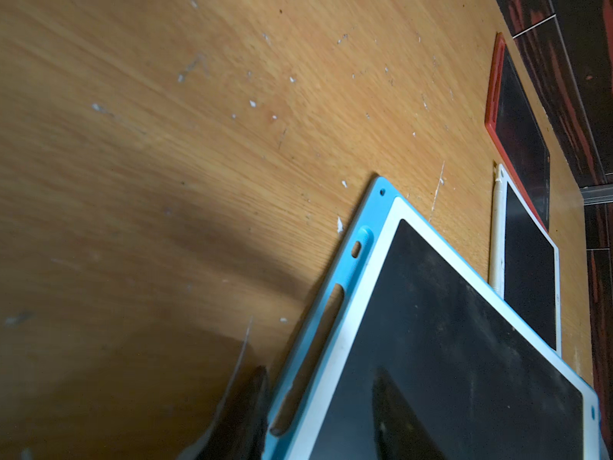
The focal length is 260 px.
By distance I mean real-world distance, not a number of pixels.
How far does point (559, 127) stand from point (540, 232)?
33.5 centimetres

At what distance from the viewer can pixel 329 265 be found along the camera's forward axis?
0.404 ft

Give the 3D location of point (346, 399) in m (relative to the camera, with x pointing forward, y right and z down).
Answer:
(0.112, 0.018, 0.070)

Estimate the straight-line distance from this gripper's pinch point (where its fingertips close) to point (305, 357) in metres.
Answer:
0.015

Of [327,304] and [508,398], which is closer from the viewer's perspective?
[327,304]

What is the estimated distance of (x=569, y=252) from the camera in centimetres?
48.0

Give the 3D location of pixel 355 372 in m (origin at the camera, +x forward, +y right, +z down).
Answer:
(0.116, 0.023, 0.061)

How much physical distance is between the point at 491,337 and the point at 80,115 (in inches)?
10.08

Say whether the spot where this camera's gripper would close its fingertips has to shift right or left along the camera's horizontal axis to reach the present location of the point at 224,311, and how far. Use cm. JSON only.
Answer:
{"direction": "left", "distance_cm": 3.3}

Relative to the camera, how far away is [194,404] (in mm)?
84

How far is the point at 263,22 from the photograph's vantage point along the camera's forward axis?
116mm

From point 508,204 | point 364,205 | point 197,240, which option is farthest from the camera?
point 508,204

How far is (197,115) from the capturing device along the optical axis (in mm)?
95

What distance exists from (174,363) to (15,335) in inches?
1.47

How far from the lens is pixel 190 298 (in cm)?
8.7

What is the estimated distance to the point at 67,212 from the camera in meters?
0.072

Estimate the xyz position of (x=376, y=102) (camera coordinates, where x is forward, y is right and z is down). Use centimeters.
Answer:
(15.9, 4.3, -7.4)

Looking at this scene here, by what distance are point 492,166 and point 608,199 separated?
2.188 ft

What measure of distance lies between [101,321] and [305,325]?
0.069 meters

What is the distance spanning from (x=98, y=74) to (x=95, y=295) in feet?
0.201

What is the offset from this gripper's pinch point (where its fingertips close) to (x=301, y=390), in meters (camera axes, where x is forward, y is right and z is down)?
(0.012, -0.005, 0.011)

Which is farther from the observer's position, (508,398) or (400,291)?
(508,398)

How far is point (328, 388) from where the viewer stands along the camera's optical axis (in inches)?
4.27

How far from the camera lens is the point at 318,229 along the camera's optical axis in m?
0.121

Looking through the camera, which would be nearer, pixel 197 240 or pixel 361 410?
pixel 197 240

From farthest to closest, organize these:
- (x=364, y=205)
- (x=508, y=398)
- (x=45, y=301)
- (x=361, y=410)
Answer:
(x=508, y=398) > (x=364, y=205) > (x=361, y=410) > (x=45, y=301)

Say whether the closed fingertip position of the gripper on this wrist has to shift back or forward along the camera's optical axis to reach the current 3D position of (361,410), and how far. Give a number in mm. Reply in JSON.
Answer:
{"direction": "forward", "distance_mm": 21}
